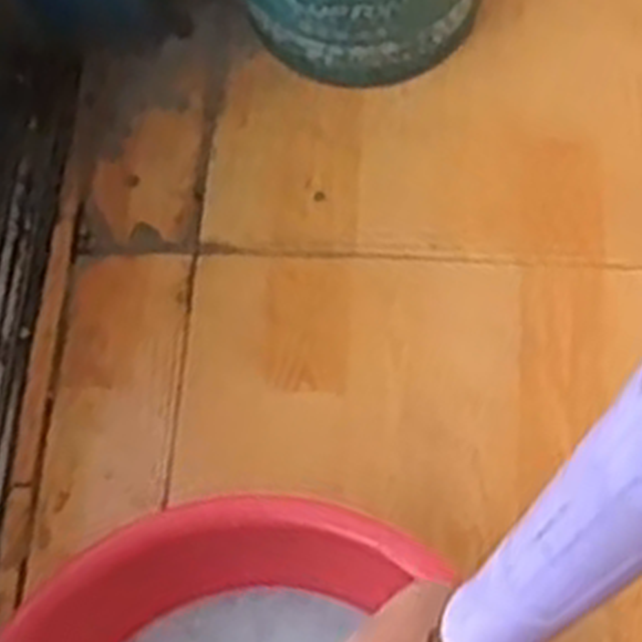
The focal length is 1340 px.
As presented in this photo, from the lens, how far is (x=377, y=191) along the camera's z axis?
1378 mm

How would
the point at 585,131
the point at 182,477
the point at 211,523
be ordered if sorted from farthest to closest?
the point at 585,131, the point at 182,477, the point at 211,523

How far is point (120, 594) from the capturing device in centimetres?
113.7

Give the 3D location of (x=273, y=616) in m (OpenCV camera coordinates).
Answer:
(-0.039, 0.250, 1.155)

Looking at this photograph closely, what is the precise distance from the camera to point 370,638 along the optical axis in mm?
447

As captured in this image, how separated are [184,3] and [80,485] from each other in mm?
566

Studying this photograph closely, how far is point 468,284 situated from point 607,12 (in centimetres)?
38.7

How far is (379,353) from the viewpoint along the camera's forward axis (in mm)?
1306

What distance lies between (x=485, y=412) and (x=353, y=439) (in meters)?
0.131

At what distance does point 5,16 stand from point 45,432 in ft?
1.403

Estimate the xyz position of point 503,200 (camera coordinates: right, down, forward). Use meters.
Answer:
(0.190, -0.126, 1.375)

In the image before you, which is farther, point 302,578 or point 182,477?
point 182,477

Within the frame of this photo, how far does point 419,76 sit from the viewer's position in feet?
4.631

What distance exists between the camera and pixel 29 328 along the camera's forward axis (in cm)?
135.3

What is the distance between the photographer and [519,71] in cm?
144.1

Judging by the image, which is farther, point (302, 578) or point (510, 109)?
point (510, 109)

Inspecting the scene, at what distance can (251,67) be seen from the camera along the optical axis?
1.438 metres

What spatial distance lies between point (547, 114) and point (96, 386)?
1.815 feet

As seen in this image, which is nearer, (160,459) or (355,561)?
(355,561)

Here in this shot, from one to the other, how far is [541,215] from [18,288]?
53.5 centimetres

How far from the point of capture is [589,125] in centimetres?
142.3

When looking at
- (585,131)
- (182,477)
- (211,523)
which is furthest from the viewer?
(585,131)

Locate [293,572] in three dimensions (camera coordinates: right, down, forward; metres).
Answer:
(-0.022, 0.210, 1.136)
